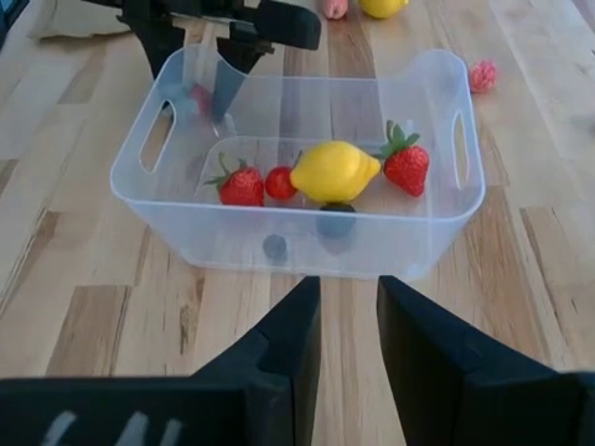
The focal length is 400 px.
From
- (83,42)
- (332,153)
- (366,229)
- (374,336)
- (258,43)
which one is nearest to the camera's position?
(366,229)

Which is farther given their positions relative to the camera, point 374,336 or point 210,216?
point 374,336

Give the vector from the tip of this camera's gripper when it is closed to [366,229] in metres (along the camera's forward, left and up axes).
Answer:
(0.098, -0.020, 0.016)

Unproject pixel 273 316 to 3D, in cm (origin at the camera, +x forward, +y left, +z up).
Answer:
(8.1, 0.5, -1.9)

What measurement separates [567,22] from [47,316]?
538 millimetres

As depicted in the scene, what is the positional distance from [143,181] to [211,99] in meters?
0.114

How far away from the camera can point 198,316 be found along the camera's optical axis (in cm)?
25.8

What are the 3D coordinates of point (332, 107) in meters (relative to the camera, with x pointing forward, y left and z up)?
(0.353, -0.031, 0.101)

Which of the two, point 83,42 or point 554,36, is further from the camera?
point 83,42

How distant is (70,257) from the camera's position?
0.289 meters

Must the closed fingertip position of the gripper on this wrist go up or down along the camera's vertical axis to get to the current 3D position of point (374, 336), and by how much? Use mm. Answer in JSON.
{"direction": "down", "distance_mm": 50}

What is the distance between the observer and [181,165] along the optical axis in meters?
0.321

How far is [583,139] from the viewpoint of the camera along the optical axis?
0.318m

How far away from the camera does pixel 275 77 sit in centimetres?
36.7

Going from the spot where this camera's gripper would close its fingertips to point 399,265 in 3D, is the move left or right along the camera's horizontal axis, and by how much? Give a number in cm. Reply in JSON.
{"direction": "right", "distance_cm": 4.6}

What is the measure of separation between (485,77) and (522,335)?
22.5cm

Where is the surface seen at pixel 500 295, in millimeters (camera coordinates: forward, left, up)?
(250, -129, -46)

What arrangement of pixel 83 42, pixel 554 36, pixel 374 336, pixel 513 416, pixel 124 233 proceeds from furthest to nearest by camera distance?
pixel 83 42
pixel 554 36
pixel 124 233
pixel 374 336
pixel 513 416

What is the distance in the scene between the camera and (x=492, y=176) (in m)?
0.303

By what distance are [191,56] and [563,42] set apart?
1.182ft

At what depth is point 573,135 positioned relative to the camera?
32.0 centimetres

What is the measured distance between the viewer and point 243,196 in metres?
0.282

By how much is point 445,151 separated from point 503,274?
90 mm

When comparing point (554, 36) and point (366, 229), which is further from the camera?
point (554, 36)

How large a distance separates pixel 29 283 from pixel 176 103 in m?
0.159

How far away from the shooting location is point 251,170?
0.937 feet

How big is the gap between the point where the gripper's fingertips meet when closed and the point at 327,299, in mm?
152
